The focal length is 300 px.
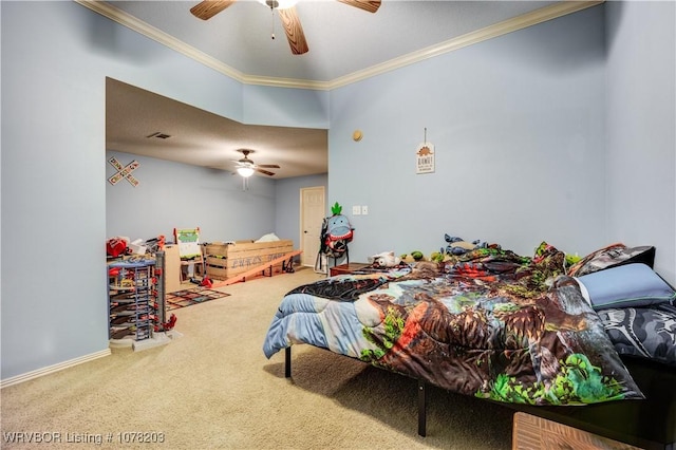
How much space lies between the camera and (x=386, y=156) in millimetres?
3459

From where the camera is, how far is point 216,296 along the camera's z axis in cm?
432

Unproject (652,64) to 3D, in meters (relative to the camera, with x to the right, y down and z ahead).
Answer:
(1.64, -0.83, 1.54)

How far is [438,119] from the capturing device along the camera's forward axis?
3117 millimetres

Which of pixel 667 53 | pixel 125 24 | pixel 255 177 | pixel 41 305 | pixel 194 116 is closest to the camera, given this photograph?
pixel 667 53

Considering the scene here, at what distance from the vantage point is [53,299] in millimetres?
2111

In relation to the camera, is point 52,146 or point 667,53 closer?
point 667,53

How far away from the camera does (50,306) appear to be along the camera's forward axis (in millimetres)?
2098

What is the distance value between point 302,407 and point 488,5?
3353 mm

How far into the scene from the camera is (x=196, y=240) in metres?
5.88

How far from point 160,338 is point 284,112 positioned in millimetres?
2847

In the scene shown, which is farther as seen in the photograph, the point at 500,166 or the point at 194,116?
the point at 194,116

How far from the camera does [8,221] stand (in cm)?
193

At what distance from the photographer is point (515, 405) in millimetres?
1214

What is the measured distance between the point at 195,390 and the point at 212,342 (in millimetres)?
783

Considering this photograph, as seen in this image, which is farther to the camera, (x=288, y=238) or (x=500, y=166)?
(x=288, y=238)

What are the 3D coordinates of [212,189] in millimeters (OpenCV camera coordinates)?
(-2700, -763, 6375)

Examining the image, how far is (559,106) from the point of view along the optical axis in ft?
8.36

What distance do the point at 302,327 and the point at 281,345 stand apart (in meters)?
0.22

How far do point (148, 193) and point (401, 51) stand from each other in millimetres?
4809

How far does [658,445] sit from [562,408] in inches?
10.4

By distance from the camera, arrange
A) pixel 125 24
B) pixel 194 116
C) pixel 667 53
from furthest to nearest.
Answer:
pixel 194 116, pixel 125 24, pixel 667 53

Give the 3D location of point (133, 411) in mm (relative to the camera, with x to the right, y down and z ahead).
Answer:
(-1150, 1049, 1662)
